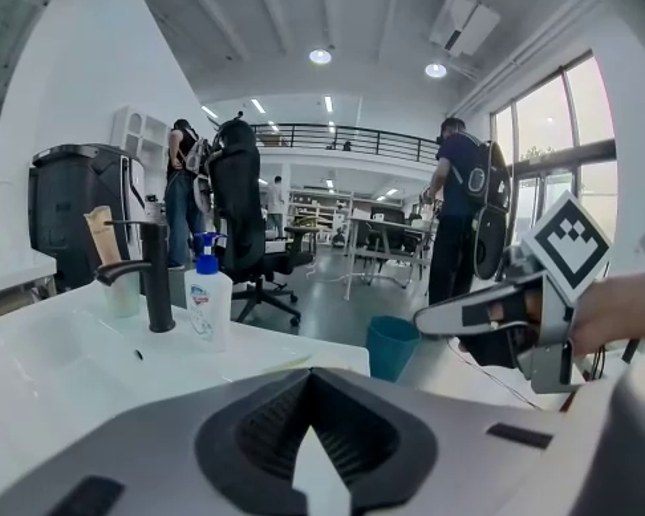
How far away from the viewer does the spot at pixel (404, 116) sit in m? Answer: Approximately 4.86 m.
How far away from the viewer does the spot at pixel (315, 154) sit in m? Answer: Approximately 5.12 m.
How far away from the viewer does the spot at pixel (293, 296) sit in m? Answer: Approximately 1.55 m.
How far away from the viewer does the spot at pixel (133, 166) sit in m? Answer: Approximately 0.91 m.
